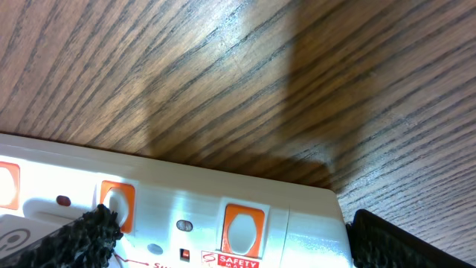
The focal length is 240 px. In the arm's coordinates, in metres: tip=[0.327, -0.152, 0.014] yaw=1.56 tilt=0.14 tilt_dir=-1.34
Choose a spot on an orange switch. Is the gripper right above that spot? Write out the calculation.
Orange switch: pixel (243, 228)
Going straight down, the gripper lands at: (235, 221)
Error right in the picture ~ 0.004 m
Error up in the picture ~ 0.001 m
Picture right, in the arm's axes = (cos(yaw), sin(yaw)) = (cos(1.56), sin(1.56)) = (0.011, 1.000)
Picture up, in the arm's axes = (-sin(yaw), cos(yaw)) = (-1.000, 0.011)
Move = error right * picture right + error up * picture up = 0.004 * (0.011, 1.000) + 0.001 * (-1.000, 0.011) = (-0.001, 0.004) m
New position = tip + move = (0.327, -0.152) + (-0.001, 0.004) = (0.326, -0.148) m
Distance to move = sqrt((-0.001)**2 + 0.004**2) = 0.004 m
Lined up (within 0.02 m)? 0.004 < 0.02, so yes
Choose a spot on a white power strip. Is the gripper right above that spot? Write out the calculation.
White power strip: pixel (172, 197)
Going straight down, the gripper lands at: (235, 221)
Error right in the picture ~ -0.024 m
Error up in the picture ~ 0.010 m
Picture right, in the arm's axes = (cos(yaw), sin(yaw)) = (cos(1.56), sin(1.56)) = (0.011, 1.000)
Picture up, in the arm's axes = (-sin(yaw), cos(yaw)) = (-1.000, 0.011)
Move = error right * picture right + error up * picture up = -0.024 * (0.011, 1.000) + 0.010 * (-1.000, 0.011) = (-0.010, -0.024) m
New position = tip + move = (0.327, -0.152) + (-0.010, -0.024) = (0.317, -0.176) m
Distance to move = sqrt((-0.010)**2 + (-0.024)**2) = 0.026 m
Lined up (within 0.02 m)? 0.026 >= 0.02, so no
